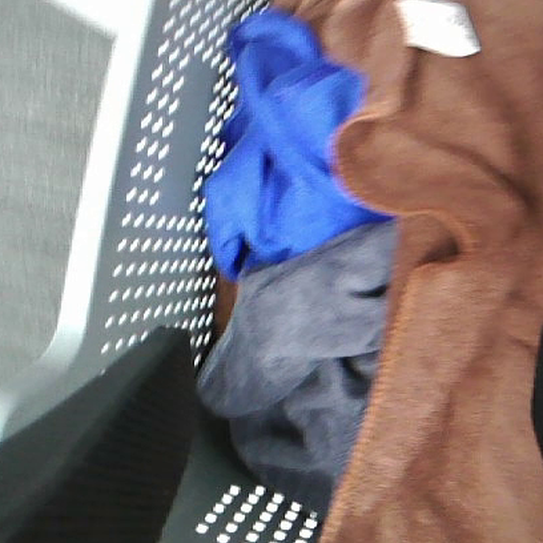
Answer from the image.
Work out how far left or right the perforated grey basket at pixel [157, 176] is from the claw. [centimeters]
Left: 8.5 cm
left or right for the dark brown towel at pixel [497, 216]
Right
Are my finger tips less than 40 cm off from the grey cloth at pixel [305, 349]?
Yes
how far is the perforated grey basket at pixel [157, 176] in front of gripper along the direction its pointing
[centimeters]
~16.7 cm
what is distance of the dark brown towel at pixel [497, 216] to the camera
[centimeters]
~25.7 cm
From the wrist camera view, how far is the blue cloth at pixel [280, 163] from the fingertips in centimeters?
~20.0 cm
